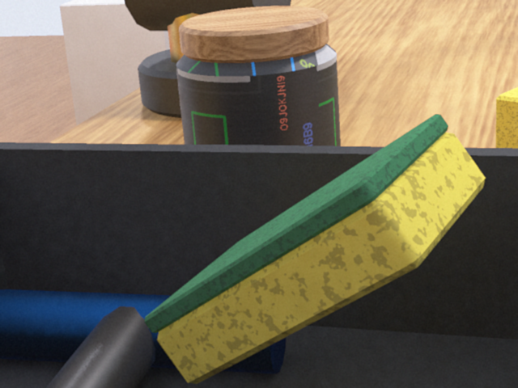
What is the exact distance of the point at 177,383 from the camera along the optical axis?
13.32 inches

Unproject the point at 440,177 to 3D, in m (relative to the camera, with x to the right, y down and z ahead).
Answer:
(0.051, -0.005, 0.262)

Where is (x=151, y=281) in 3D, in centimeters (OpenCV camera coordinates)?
(-4.4, 3.6, 38.6)

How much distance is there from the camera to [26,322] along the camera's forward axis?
0.35 metres

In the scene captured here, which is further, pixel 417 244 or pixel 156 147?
pixel 156 147

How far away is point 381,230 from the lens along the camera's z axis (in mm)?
235

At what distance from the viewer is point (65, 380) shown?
0.30 metres

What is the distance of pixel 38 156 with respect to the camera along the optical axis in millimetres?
380

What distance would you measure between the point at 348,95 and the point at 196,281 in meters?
0.46

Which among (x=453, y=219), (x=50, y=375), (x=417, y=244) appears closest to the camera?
(x=417, y=244)

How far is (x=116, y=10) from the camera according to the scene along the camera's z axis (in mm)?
2660

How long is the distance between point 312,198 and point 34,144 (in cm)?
14.7

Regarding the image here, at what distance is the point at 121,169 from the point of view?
371 mm

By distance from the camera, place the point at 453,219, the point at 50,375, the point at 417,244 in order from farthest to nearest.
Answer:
the point at 50,375
the point at 453,219
the point at 417,244

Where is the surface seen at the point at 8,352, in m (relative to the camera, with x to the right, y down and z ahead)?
(-0.094, 0.060, 0.353)

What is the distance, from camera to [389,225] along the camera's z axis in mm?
234

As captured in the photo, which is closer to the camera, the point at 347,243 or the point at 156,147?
the point at 347,243

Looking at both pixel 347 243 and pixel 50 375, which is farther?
pixel 50 375

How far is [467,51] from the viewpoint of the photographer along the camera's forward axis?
2.797 ft

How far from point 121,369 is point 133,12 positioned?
44.9 centimetres

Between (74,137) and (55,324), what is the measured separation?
1.139 ft

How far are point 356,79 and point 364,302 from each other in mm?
441

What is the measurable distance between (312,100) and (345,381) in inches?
6.17
